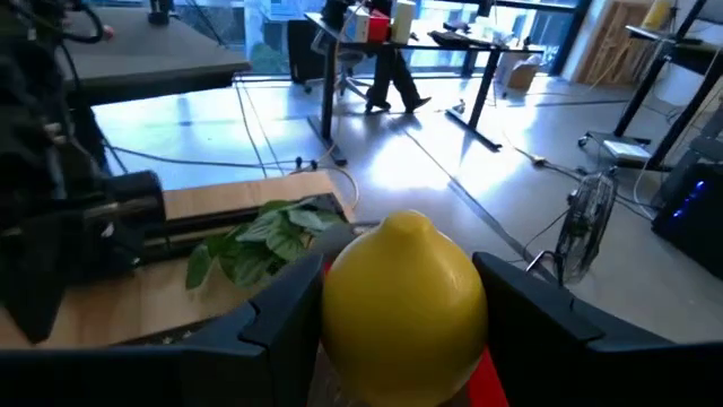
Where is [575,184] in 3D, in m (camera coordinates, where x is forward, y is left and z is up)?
(2.705, -1.529, 0.146)

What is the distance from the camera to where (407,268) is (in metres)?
0.082

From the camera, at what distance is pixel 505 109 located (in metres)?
3.793

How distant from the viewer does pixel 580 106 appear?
4195 millimetres

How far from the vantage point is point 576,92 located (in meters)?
4.652

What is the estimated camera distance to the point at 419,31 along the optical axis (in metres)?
2.474

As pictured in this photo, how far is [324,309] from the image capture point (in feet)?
0.293

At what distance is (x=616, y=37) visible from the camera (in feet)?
15.324

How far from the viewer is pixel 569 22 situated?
4.680 meters

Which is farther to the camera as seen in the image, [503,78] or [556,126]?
[503,78]

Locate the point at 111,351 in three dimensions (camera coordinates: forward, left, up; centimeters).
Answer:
(3.5, 2.5, -1.4)

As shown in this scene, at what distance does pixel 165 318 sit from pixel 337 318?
476 mm

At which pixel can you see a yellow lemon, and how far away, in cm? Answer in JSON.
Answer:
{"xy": [403, 305], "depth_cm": 8.0}

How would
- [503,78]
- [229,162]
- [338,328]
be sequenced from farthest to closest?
[503,78] → [229,162] → [338,328]

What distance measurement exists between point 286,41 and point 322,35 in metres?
1.081

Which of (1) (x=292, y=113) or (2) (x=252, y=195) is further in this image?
(1) (x=292, y=113)

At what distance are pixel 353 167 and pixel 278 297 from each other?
244.7 centimetres

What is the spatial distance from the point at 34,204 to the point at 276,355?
0.280 metres
